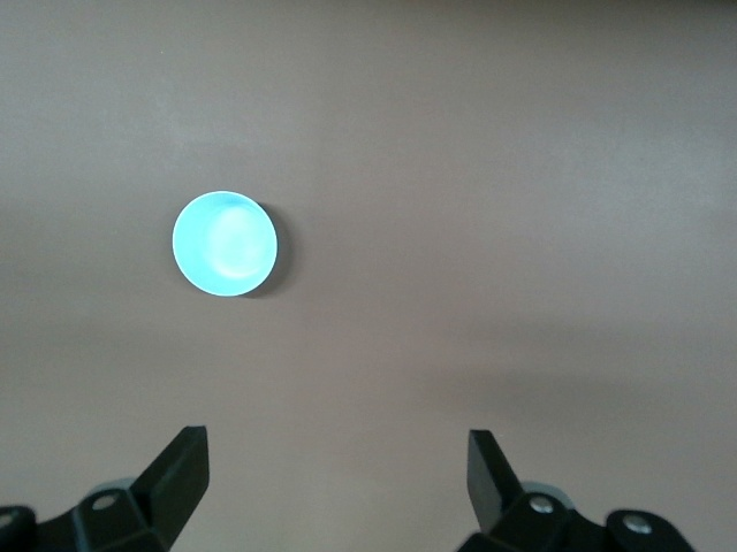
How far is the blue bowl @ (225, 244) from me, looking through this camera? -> 54.3 centimeters
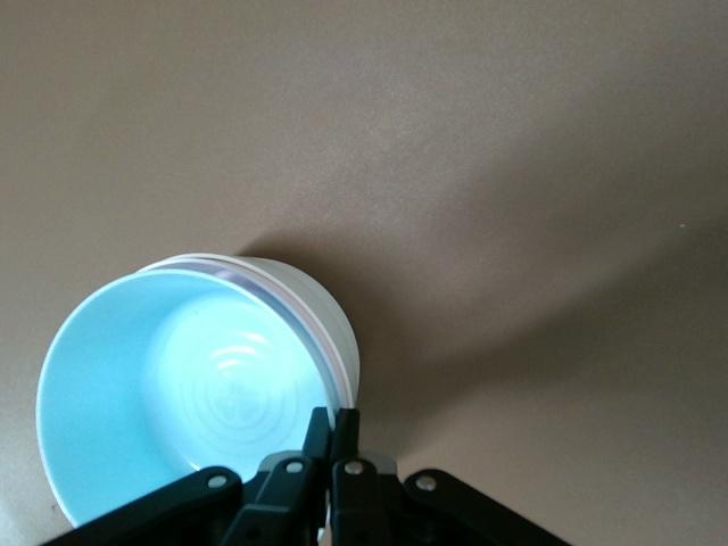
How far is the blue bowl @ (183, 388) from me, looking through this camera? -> 20.2 centimeters
